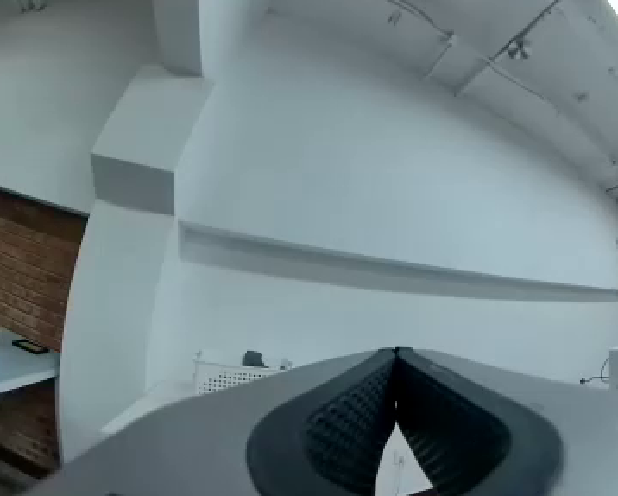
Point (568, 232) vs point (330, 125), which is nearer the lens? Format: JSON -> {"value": "point (330, 125)"}
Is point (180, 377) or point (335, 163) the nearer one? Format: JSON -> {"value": "point (180, 377)"}
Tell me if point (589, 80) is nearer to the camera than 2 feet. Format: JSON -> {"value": false}
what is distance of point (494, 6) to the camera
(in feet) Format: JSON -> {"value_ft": 3.2}
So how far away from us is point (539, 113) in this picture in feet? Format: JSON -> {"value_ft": 5.1}
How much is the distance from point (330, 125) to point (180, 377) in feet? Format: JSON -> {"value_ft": 4.8}
